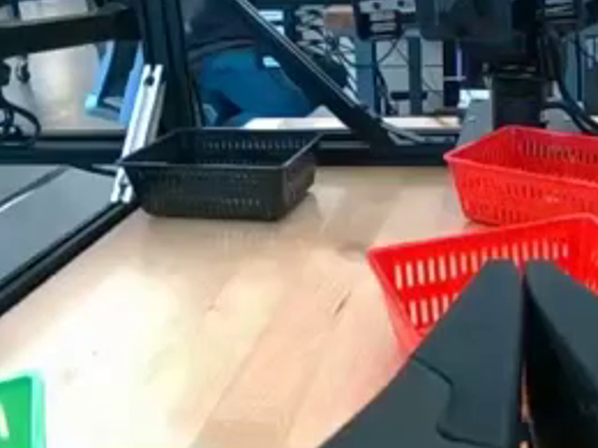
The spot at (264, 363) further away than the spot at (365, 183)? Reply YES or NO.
NO

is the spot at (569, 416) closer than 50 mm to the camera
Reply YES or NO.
NO

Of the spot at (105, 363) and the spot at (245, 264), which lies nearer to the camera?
spot at (105, 363)

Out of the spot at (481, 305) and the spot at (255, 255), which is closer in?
spot at (481, 305)

